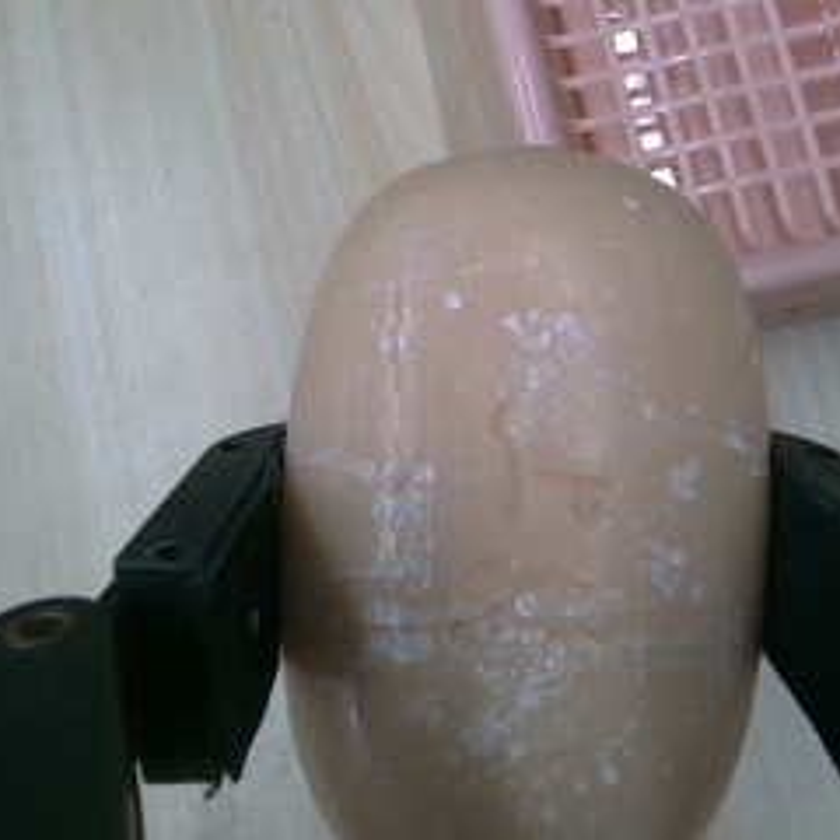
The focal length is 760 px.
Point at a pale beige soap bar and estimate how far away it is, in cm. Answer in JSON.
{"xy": [526, 502], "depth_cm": 7.2}
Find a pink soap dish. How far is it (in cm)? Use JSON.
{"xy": [792, 106], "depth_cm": 16.4}
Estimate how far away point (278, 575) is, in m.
0.084
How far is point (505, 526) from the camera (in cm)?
7.2
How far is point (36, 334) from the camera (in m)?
0.177
